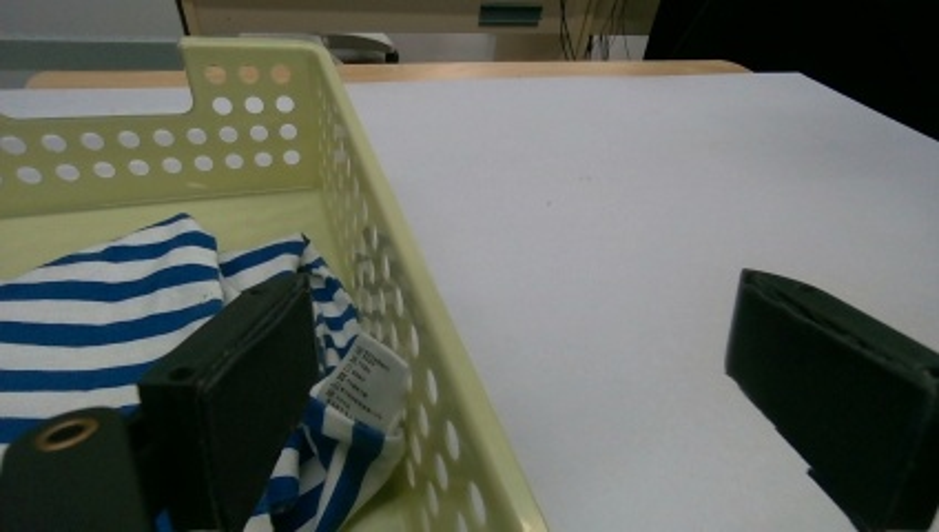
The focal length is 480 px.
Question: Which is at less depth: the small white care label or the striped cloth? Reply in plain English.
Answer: Out of the small white care label and the striped cloth, closest to the camera is the small white care label.

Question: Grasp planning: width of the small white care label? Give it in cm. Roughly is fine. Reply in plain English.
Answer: The real-world width of the small white care label is close to 2 cm.

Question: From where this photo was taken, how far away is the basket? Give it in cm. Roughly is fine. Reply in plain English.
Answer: The z-distance from the camera to the basket is 27 cm.

